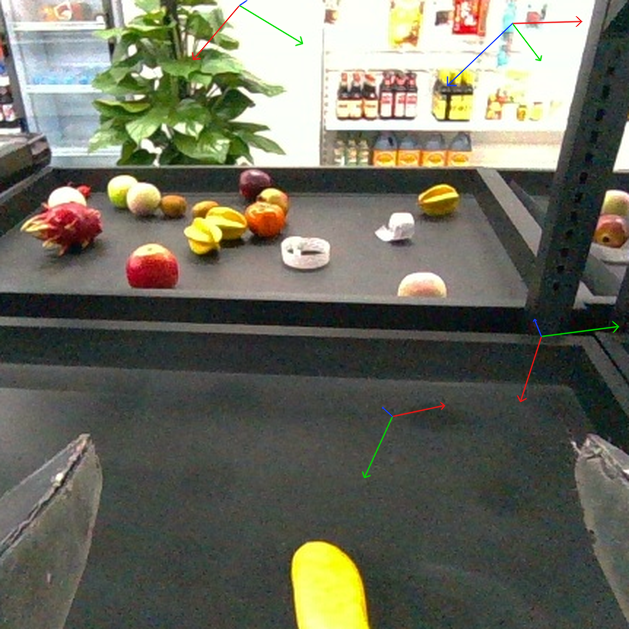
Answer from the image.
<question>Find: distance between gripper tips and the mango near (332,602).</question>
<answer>17.5 inches</answer>
